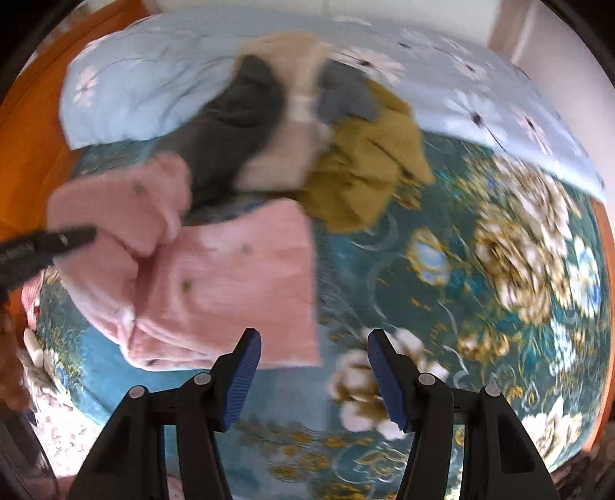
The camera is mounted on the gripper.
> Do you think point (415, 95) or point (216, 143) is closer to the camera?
point (216, 143)
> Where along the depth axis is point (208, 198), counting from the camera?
Roughly 34.1 cm from the viewpoint.
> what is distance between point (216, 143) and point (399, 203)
approx 29.0 cm
